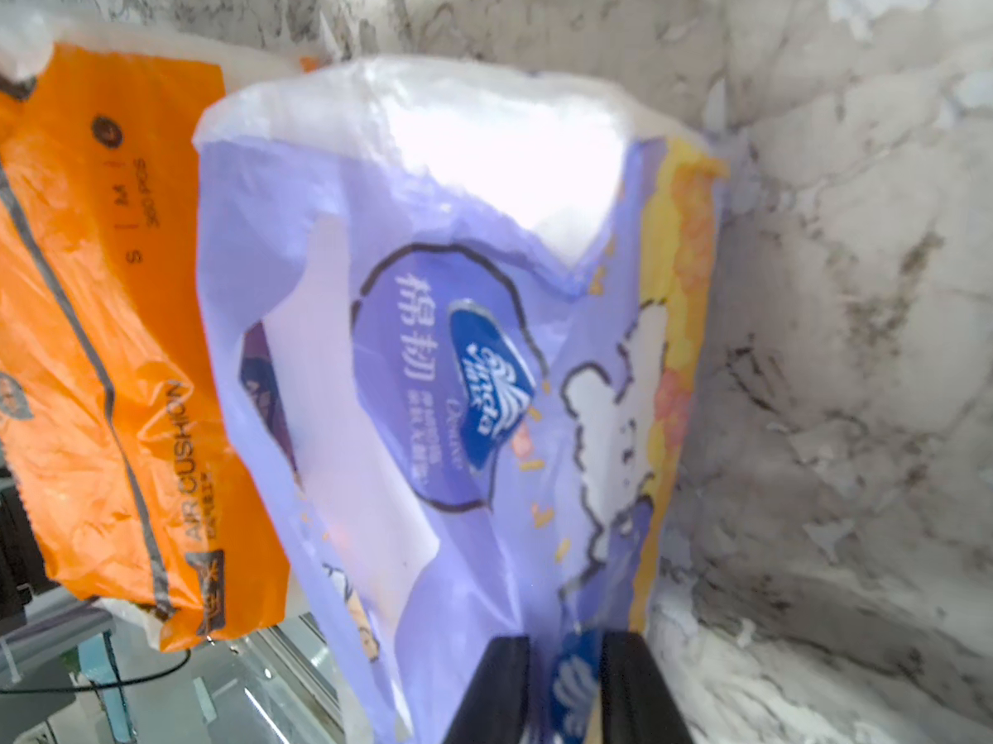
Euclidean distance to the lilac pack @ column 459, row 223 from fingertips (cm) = 7.2
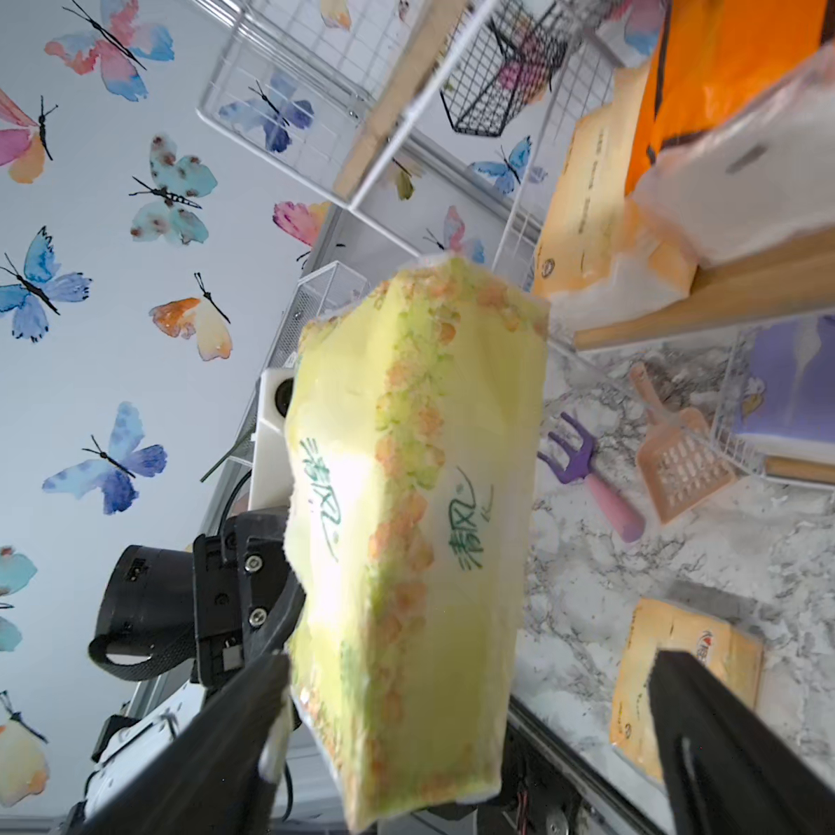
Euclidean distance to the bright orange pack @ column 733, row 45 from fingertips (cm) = 20.9
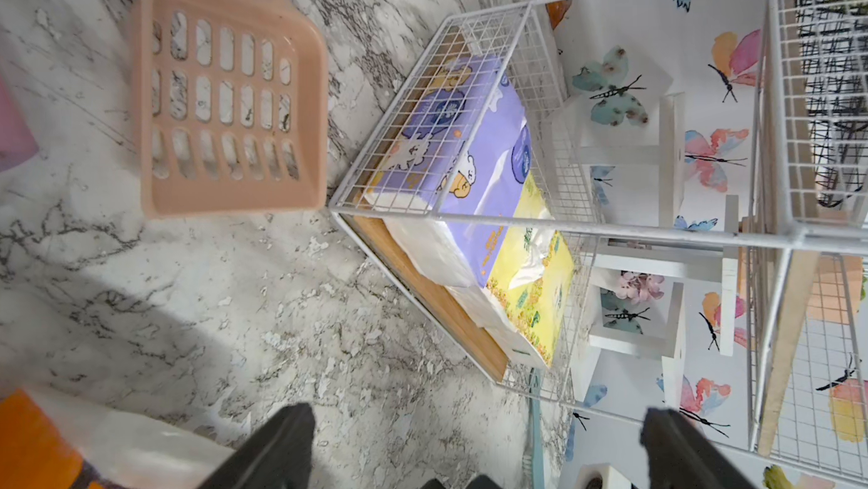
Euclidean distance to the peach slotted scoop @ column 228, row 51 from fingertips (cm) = 20.1
